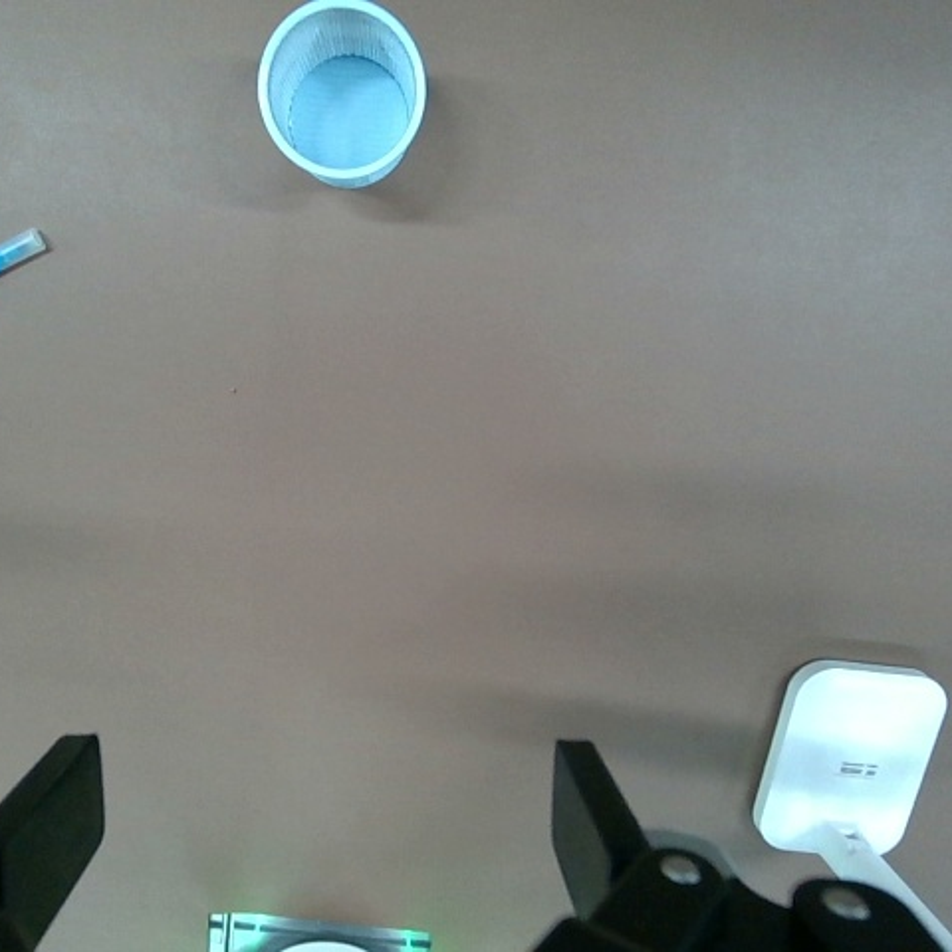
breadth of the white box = 12.9cm
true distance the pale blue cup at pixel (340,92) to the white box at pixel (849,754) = 62.2cm
